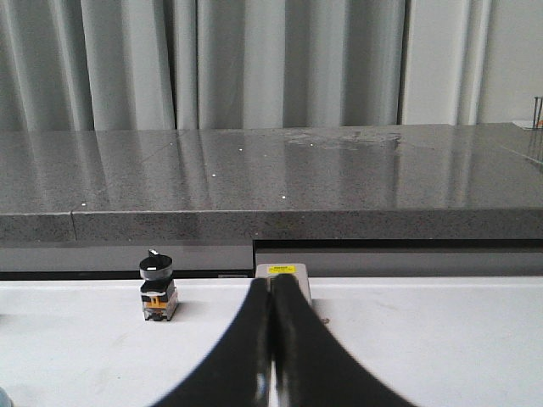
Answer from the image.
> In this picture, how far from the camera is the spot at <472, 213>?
499 millimeters
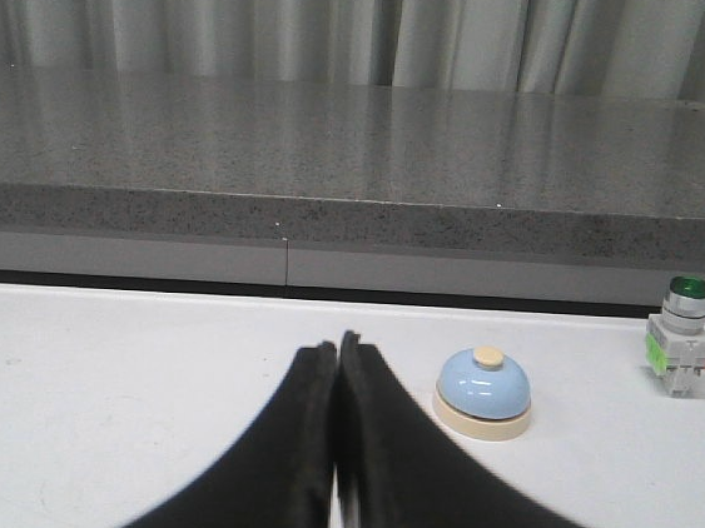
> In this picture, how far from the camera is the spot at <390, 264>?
540 millimeters
